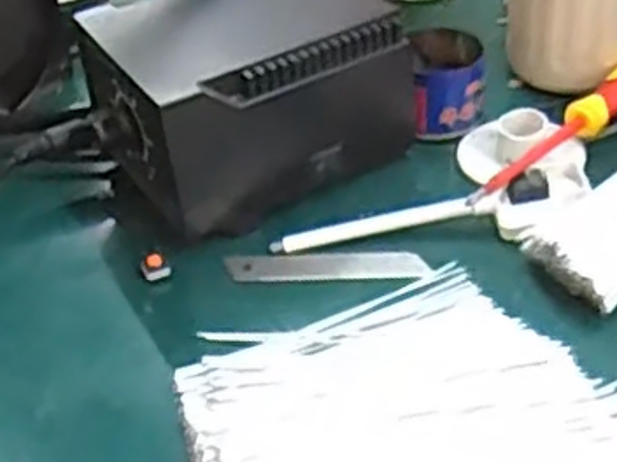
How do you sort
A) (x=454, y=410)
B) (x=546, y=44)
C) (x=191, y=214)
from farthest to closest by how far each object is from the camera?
(x=546, y=44), (x=191, y=214), (x=454, y=410)

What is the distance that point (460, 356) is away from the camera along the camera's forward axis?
1.389 feet

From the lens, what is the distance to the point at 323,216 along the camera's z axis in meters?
0.526

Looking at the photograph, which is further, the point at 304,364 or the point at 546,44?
the point at 546,44

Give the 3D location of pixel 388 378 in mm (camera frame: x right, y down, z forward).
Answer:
(32, 60, 417)

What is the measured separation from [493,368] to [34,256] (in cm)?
22.9

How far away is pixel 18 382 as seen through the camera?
0.440m

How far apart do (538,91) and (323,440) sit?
277 millimetres

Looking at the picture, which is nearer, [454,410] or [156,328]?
[454,410]

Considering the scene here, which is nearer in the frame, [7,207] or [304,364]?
[304,364]

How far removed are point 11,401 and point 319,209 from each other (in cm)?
18.2

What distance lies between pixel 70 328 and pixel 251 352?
8.4 centimetres

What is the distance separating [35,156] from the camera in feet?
1.698

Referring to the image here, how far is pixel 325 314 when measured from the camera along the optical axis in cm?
46.8

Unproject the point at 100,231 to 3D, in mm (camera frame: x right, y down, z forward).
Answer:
(-105, 0, 512)

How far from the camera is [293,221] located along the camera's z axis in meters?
0.522

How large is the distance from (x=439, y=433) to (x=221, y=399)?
9.2 cm

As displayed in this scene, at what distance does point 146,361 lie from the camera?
0.441 meters

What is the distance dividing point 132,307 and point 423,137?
18.5 centimetres

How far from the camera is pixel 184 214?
0.482 m

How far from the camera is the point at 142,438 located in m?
0.412

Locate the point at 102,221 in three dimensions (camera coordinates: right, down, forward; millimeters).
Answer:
(-105, -5, 518)

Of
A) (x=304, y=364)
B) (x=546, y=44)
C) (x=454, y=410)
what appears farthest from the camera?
(x=546, y=44)
